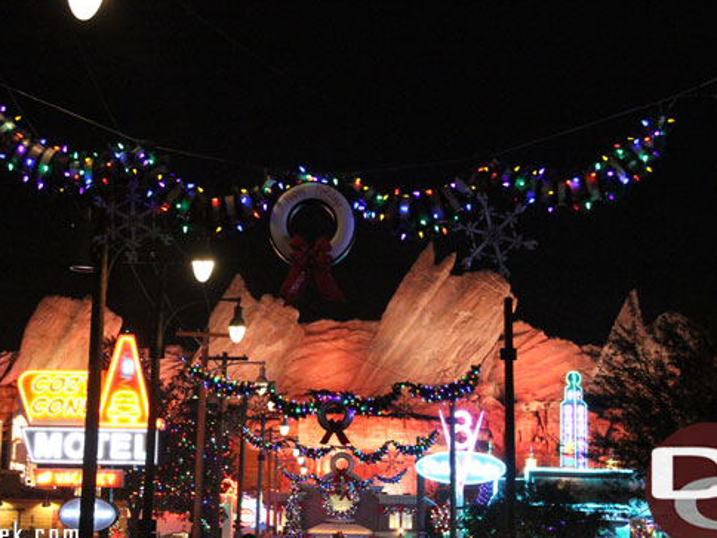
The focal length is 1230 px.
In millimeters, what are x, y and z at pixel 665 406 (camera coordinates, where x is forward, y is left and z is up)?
(27841, -6930, -3107)

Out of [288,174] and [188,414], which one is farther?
[188,414]

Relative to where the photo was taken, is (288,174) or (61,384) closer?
(288,174)

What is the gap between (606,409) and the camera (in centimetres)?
3230

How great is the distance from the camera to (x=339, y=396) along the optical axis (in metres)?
28.7

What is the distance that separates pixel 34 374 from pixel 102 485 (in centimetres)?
420

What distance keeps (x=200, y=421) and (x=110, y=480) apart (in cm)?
746

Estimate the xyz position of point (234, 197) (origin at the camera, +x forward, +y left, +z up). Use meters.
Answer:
(16.07, 1.62, 0.93)

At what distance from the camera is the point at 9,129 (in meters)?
15.2

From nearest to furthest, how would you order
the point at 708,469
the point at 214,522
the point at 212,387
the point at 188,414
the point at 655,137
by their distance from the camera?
1. the point at 708,469
2. the point at 655,137
3. the point at 212,387
4. the point at 214,522
5. the point at 188,414

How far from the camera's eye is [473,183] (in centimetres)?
1584

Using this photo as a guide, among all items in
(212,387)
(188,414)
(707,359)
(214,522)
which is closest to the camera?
(707,359)

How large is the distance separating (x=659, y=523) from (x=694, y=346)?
21.0 m

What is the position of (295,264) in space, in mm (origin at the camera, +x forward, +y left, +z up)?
(15691, 805, 57)

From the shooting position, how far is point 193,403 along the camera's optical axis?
64.3m

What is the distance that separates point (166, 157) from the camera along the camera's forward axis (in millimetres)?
16132

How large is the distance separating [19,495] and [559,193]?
36.0 metres

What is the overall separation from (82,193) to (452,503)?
29781 mm

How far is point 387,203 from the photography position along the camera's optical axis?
15949mm

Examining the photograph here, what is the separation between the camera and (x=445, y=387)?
29.6m

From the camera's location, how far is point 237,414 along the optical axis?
70.1m

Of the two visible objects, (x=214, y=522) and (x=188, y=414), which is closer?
(x=214, y=522)

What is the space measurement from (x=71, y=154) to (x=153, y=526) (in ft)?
47.1
